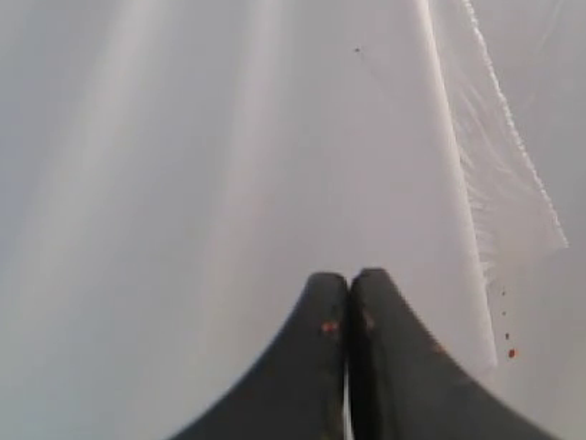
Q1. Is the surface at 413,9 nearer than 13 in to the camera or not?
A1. no

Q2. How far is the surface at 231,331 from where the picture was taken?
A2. approx. 21.6 in

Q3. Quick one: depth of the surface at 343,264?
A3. approx. 22.9 in

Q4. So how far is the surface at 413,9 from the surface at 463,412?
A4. approx. 21.8 in

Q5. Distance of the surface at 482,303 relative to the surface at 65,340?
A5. approx. 13.9 in

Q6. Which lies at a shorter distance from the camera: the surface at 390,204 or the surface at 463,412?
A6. the surface at 463,412

